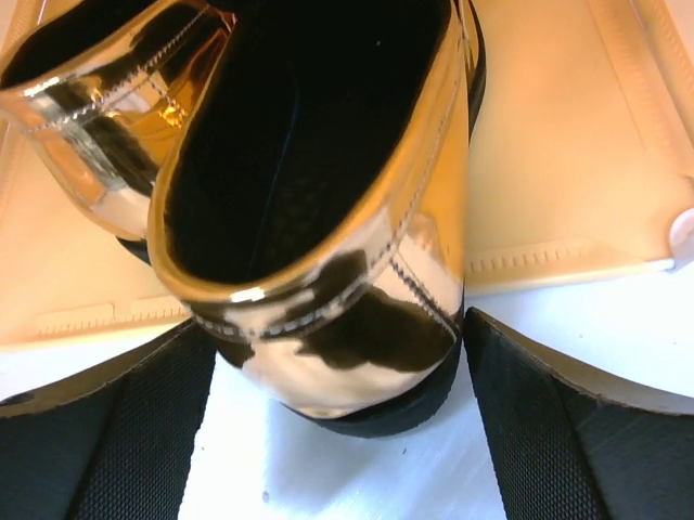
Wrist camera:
- the spot at <221, 24> camera depth (millimeters): 140
- the spot at <144, 414> distance from the spot at <166, 134> (millimeters): 85
- camera-to-spot at <285, 437> distance (millimeters): 167
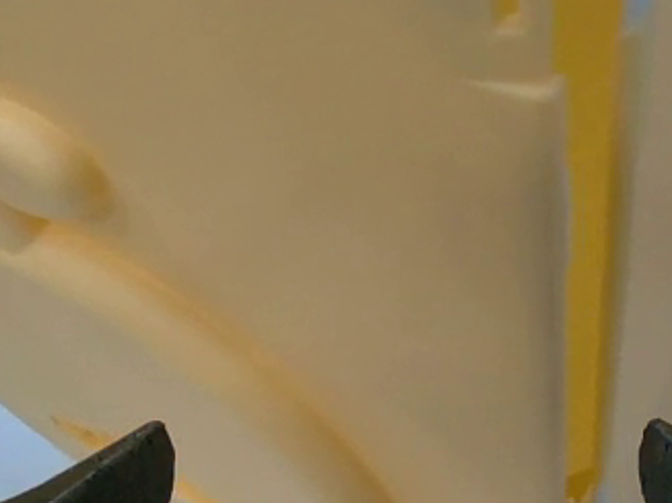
- the spot at <551, 436> camera depth (millimeters): 158
- the spot at <207, 481> distance from the spot at <9, 442> (millimeters): 276
- camera-to-spot at <207, 481> distance (millimeters): 293
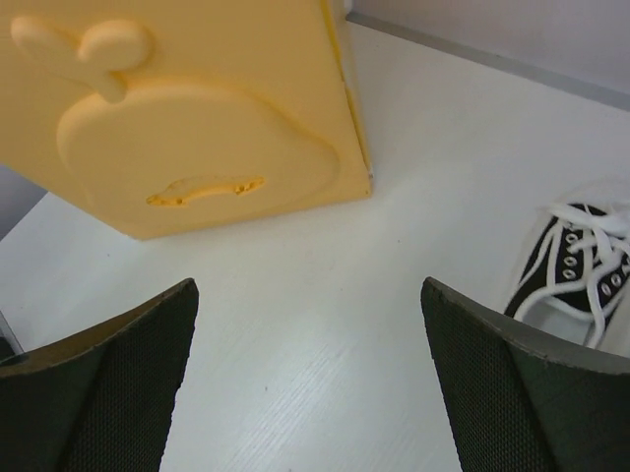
- the spot at <529, 16> camera depth (millimeters): 446
- the spot at <479, 55> distance from the spot at <262, 268> (millimeters): 410
- camera-to-spot at <141, 123> distance (millimeters): 328
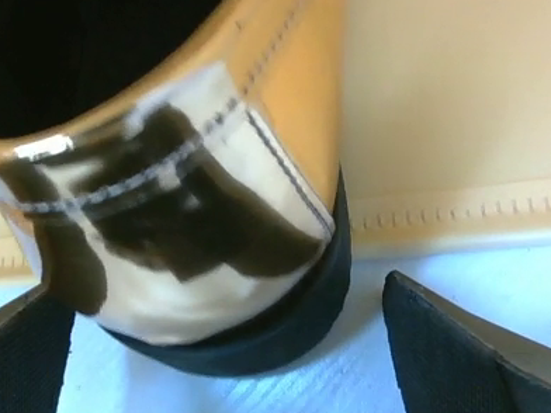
- the spot at <494, 113> camera depth (millimeters): 167
- the spot at <395, 4> distance from the spot at <494, 113> (millimeters): 50
- camera-to-spot at <395, 4> distance (millimeters): 185
